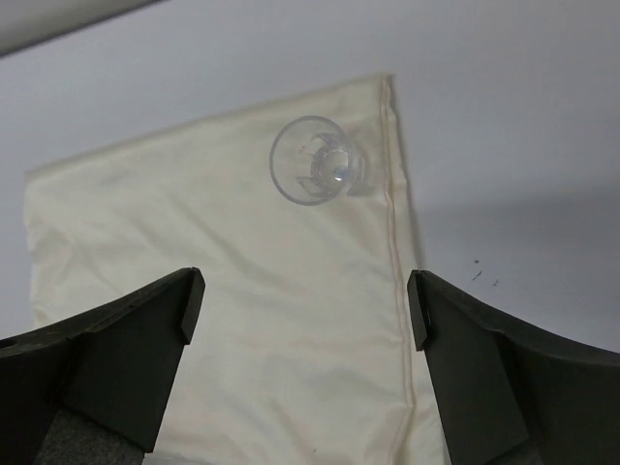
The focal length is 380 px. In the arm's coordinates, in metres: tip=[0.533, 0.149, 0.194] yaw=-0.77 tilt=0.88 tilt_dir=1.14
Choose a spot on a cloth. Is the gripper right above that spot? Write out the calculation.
Cloth: pixel (302, 372)
Spot straight below the gripper: (394, 241)
Offset right in the picture ≈ -0.083 m
Offset up in the picture ≈ -0.126 m
Picture right, in the arm's axes = (cos(yaw), sin(yaw)) = (cos(-0.77), sin(-0.77)) = (0.718, -0.696)
Picture up, in the arm's axes = (-sin(yaw), cos(yaw)) = (0.696, 0.718)
Move = offset right * picture right + offset up * picture up = -0.083 * (0.718, -0.696) + (-0.126) * (0.696, 0.718) = (-0.147, -0.033) m
New position = tip + move = (0.533, 0.149) + (-0.147, -0.033) = (0.386, 0.116) m
Length of the move = sqrt((-0.147)^2 + (-0.033)^2) = 0.151 m
Lined up (within 0.02 m)? 0.151 >= 0.02, so no
